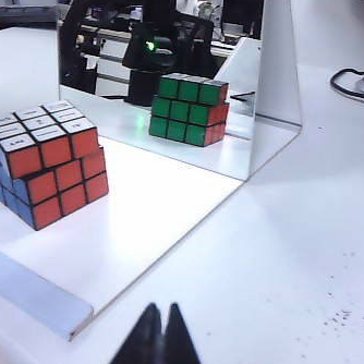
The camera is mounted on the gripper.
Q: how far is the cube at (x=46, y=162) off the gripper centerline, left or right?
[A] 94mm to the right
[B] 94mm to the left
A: [B]
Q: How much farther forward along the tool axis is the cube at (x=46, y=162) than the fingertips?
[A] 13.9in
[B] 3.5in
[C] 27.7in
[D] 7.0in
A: [D]
